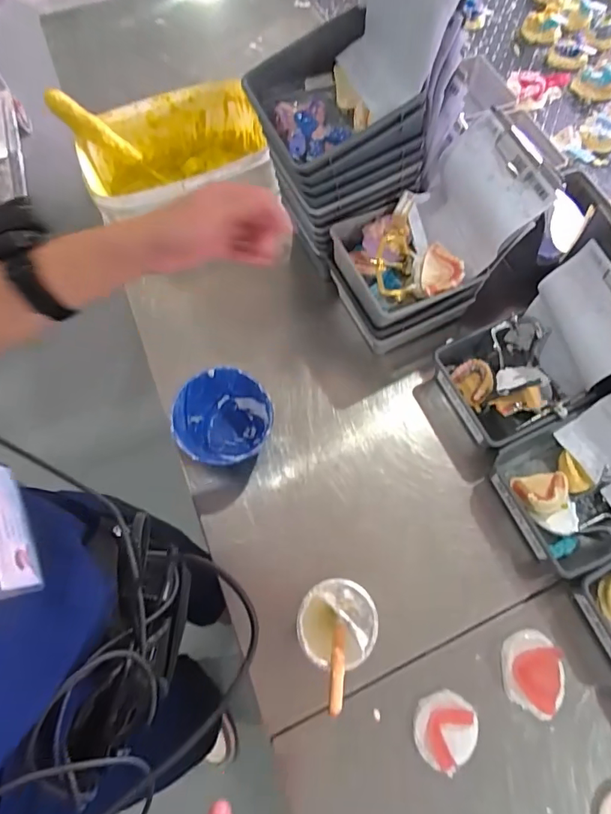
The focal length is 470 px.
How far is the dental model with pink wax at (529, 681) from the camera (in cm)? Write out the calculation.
Endpoints: (532, 630), (541, 721)
Physical span ≈ 10.7 cm
Apparent span = √((541 - 532)² + (721 - 630)²) = 91 px
Distance from the camera = focal length × physical span / apparent span = 470 × 10.7 / 91 = 55.3 cm
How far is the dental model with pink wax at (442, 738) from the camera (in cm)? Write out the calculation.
Endpoints: (447, 690), (447, 775)
Physical span ≈ 9.7 cm
Apparent span = 775 - 690 = 85 px
Distance from the camera = focal length × physical span / apparent span = 470 × 9.7 / 85 = 53.6 cm
